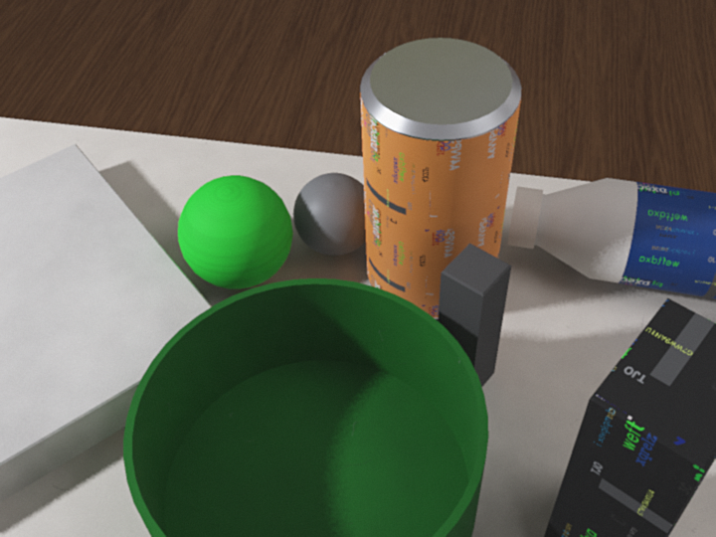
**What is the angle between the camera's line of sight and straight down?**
Approximately 41°

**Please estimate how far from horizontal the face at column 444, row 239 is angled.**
Approximately 90°

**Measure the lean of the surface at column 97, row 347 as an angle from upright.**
Approximately 90°

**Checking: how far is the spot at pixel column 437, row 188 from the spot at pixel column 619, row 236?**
Approximately 10 cm

